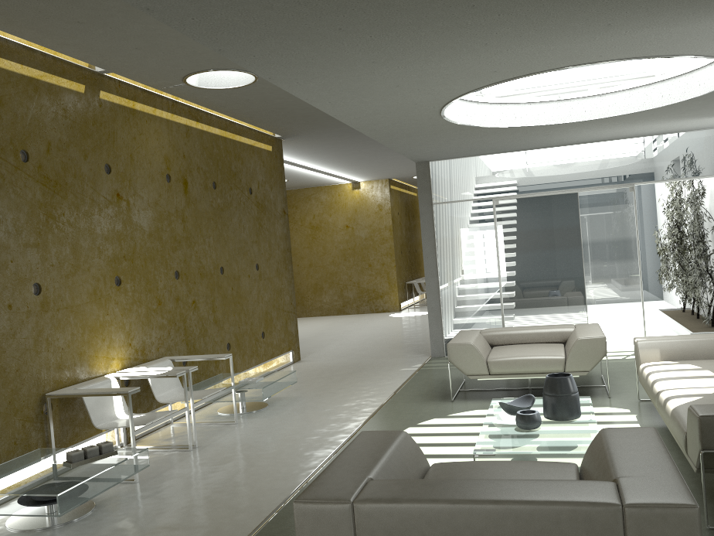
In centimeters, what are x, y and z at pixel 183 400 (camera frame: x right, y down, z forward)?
(-151, 115, 601)

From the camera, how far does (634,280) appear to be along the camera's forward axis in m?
8.69

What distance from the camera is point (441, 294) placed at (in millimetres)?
9413

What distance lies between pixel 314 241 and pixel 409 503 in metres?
15.0

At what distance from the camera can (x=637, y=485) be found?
8.23ft

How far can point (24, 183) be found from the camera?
515 cm

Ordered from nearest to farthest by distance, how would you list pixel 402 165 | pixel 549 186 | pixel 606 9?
pixel 606 9 → pixel 549 186 → pixel 402 165

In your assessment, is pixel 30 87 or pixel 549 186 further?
pixel 549 186

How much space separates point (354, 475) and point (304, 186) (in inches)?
570

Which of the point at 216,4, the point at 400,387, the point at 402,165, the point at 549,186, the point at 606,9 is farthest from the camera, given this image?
the point at 402,165

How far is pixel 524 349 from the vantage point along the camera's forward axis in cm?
680

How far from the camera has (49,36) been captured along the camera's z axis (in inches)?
201

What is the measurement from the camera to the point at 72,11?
15.2 ft

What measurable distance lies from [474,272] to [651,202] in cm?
693

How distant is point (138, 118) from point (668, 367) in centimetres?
523

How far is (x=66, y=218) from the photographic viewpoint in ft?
18.3

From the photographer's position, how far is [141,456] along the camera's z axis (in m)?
4.69

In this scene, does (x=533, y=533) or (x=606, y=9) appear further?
(x=606, y=9)

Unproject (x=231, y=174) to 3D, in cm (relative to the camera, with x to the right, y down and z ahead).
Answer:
(-155, -116, 850)

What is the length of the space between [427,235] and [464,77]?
15.3 feet

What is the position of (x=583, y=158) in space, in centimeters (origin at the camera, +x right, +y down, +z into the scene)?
(293, -141, 883)

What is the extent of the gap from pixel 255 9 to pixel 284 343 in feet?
22.7
